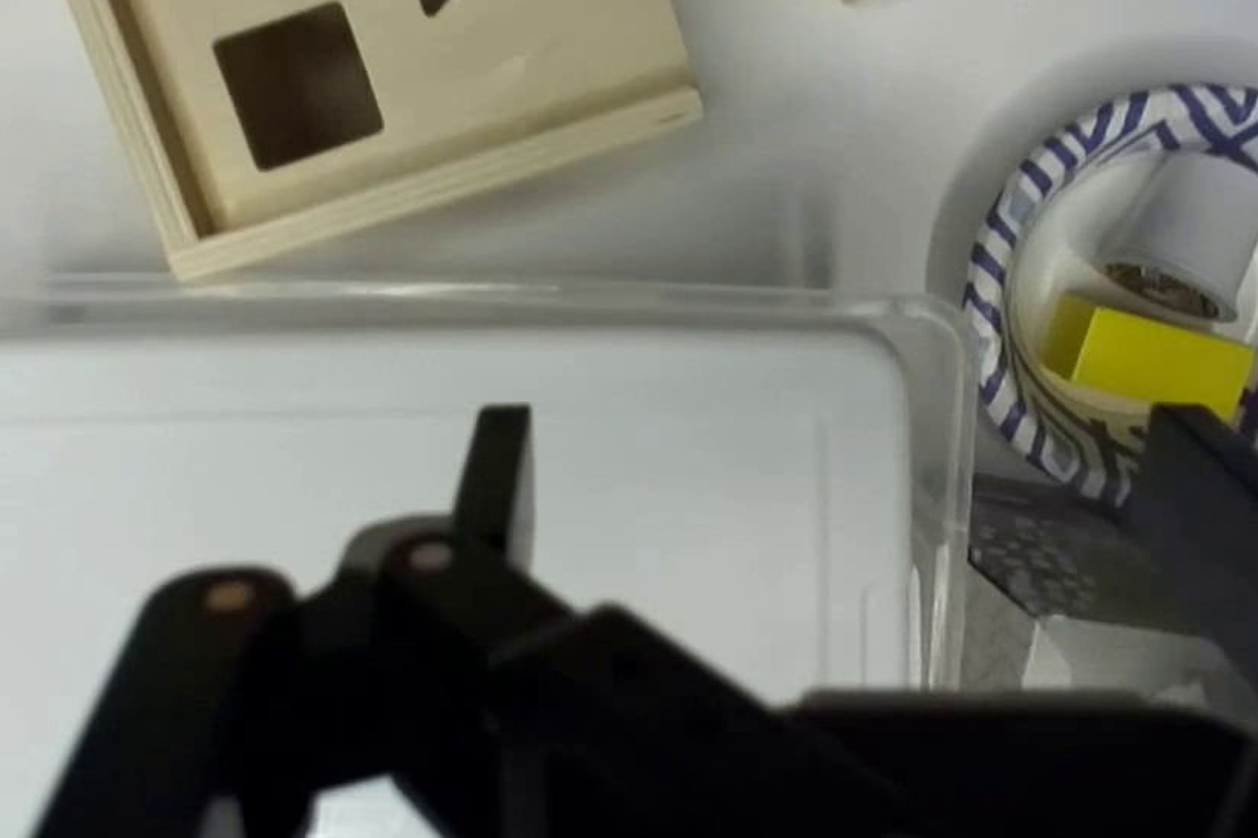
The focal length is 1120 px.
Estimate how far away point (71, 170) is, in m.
0.356
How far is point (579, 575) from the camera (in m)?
0.308
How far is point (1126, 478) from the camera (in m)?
0.396
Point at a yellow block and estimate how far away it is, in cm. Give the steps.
Pixel: (1125, 356)
Opposite edges: (1136, 399), (1158, 322)
Size in the image = √((1158 - 1136)² + (399 - 322)²) = 80 px
Actual size ≈ 2.8 cm
Distance = focal length · actual size / size in the image = 1120 · 2.8 / 80 = 39.2 cm
